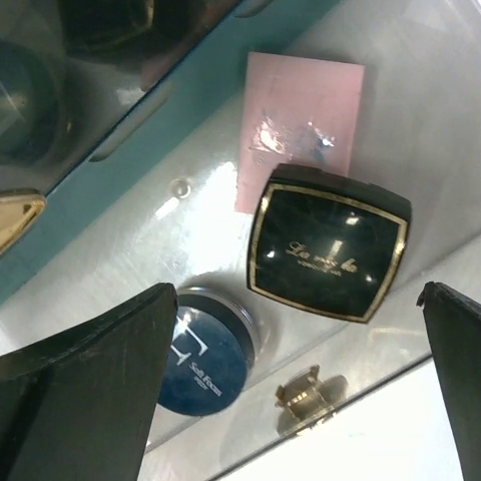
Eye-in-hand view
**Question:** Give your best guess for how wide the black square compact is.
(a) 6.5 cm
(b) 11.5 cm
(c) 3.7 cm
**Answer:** (a) 6.5 cm

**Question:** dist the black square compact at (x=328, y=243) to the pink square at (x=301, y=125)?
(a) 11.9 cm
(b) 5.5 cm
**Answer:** (b) 5.5 cm

